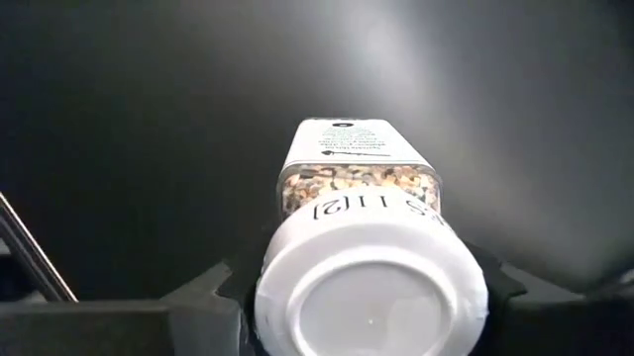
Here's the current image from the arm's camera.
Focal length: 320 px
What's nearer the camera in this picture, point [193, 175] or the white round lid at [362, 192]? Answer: The white round lid at [362, 192].
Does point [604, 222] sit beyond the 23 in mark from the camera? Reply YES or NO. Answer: NO.
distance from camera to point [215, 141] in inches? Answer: Around 9.8 in.
